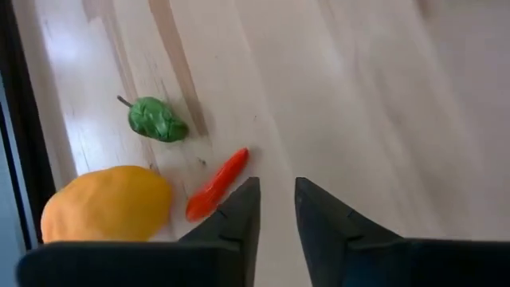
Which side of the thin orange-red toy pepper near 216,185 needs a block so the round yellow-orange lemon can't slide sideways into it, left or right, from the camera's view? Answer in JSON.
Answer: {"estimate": "left"}
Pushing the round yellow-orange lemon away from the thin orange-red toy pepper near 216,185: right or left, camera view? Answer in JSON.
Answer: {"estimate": "left"}
